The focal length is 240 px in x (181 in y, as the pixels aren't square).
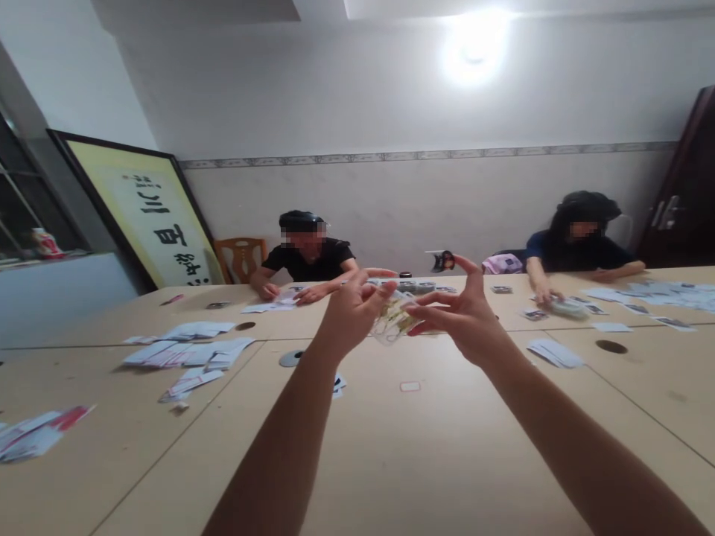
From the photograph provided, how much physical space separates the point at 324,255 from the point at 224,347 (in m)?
0.701

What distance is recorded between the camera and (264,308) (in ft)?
2.903

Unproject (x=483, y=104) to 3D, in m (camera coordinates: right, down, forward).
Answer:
(0.856, -1.471, 1.490)

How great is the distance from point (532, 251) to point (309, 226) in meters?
1.085

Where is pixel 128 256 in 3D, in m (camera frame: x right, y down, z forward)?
(-1.585, -0.104, 1.917)

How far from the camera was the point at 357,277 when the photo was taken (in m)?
0.273

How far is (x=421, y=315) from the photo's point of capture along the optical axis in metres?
0.233

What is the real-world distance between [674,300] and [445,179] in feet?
5.622

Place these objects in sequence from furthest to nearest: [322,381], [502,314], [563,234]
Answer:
[563,234], [502,314], [322,381]

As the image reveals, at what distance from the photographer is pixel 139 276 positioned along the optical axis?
192.9 centimetres

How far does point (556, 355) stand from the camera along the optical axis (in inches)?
17.65

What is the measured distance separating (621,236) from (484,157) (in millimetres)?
1279

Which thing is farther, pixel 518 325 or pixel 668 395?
pixel 518 325

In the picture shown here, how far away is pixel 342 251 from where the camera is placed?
1273 millimetres

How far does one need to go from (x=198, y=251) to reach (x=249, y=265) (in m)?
0.505

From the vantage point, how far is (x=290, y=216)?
3.438 ft

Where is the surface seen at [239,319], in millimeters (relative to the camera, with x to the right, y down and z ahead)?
(-370, 220, 822)

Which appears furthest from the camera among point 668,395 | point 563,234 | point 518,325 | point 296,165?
point 296,165

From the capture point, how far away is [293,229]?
42.75 inches

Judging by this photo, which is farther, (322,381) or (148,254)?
(148,254)

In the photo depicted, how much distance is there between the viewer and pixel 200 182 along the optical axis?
219.2cm

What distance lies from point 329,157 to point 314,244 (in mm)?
1245

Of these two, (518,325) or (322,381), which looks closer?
(322,381)
